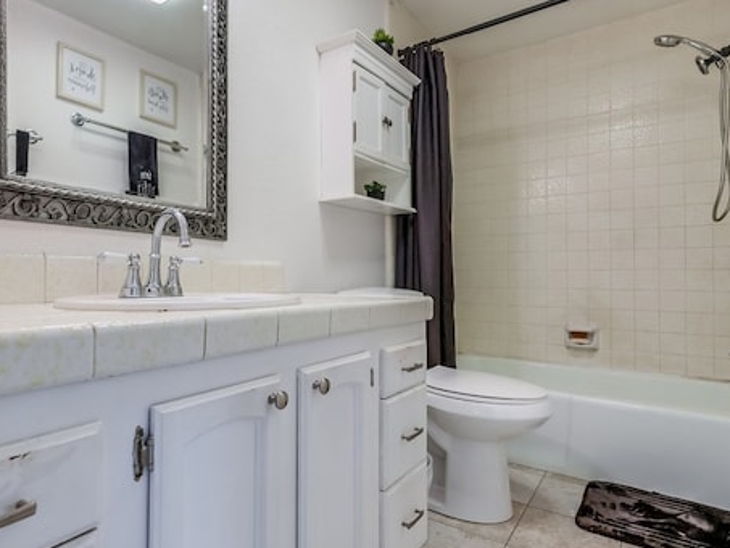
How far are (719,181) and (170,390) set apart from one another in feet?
9.04

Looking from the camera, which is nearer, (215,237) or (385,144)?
(215,237)

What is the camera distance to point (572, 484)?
2028mm

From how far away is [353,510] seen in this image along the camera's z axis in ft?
3.40

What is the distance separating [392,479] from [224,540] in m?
0.55

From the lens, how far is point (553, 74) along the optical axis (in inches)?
109

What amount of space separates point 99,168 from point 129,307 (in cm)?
50

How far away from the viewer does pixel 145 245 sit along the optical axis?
3.78 ft

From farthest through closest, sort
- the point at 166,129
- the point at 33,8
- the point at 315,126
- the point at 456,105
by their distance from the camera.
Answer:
1. the point at 456,105
2. the point at 315,126
3. the point at 166,129
4. the point at 33,8

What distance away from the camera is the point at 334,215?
1.86 meters

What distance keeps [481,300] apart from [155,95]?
2.32 metres

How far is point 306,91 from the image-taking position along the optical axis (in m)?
1.70

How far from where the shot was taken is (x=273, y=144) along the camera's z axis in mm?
1556

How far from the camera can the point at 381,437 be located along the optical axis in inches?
44.6

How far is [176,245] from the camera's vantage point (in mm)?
1226

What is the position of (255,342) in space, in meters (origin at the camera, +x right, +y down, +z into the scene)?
(-0.19, 0.12, 0.76)

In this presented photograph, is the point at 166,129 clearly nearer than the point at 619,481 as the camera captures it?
Yes

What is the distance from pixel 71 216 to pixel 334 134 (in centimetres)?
102

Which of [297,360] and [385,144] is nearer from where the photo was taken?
[297,360]

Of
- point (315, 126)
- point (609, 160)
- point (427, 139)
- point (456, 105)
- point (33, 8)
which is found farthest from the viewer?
point (456, 105)

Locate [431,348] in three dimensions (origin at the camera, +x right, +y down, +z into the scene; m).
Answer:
(0.30, 0.35, 2.09)

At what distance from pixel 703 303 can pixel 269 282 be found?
2.23 meters

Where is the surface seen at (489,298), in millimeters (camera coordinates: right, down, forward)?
(797, 164, 2949)
